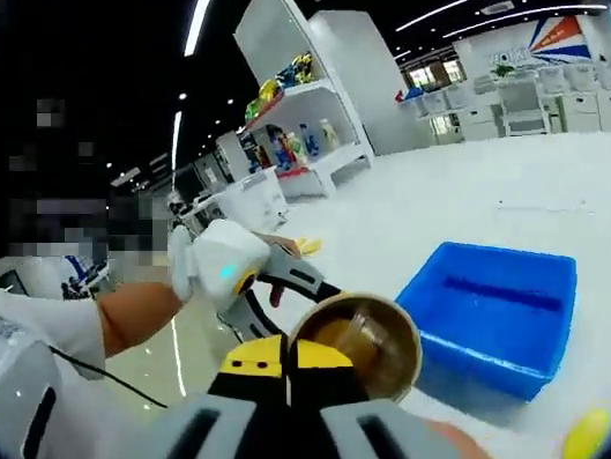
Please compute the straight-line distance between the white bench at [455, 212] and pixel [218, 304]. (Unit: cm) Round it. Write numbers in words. fifty-six centimetres
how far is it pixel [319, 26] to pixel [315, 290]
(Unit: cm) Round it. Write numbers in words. three hundred fourteen centimetres
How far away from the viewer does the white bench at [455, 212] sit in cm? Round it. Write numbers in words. fifty-one centimetres
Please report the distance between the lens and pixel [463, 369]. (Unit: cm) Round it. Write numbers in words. nineteen centimetres
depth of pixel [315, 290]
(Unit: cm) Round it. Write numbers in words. twenty-four centimetres
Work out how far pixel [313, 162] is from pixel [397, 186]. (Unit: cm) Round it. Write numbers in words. forty-three centimetres
